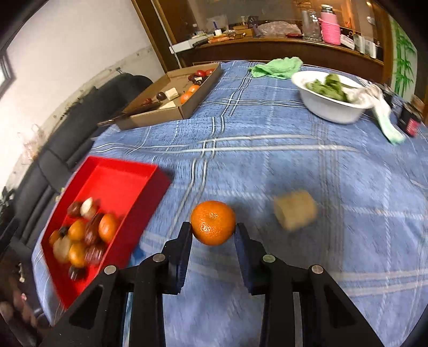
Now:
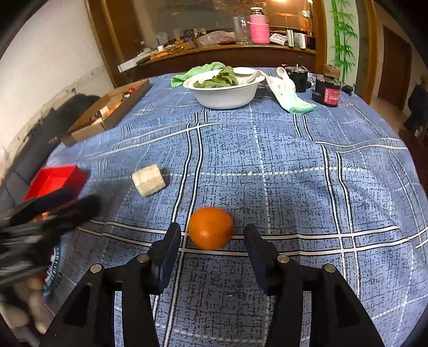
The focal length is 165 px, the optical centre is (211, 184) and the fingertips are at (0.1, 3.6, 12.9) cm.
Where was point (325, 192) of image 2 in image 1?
[420, 238]
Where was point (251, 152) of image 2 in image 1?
[379, 189]
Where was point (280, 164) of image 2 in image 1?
[397, 205]
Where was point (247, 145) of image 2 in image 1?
[377, 181]
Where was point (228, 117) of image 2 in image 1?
[346, 136]
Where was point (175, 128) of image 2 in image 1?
[303, 140]
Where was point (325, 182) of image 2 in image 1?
[422, 231]
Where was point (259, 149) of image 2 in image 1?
[385, 186]
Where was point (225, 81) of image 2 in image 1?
[335, 90]
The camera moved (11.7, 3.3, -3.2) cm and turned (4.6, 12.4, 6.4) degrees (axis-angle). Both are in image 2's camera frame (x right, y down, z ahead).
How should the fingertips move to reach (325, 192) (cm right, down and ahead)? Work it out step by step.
Match in image 1: (420, 238)
Lens distortion: too large to triangulate
Depth by eye ≈ 12.9 cm
Right of the camera ≈ 10.9 cm
Down from the camera ≈ 0.8 cm
Offset = (right, down, depth) - fingertips = (10.9, 0.8, 12.9) - (0.1, 3.6, 12.9) = (10.8, -2.8, 0.0) cm
Between the fingers? no
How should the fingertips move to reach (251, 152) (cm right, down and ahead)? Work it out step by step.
Match in image 1: (379, 189)
Lens distortion: too large to triangulate
Depth by eye ≈ 17.6 cm
Right of the camera ≈ 4.4 cm
Down from the camera ≈ -3.5 cm
Offset = (right, down, depth) - fingertips = (4.4, -3.5, 17.6) - (0.1, 3.6, 12.9) = (4.3, -7.1, 4.7) cm
Between the fingers? no
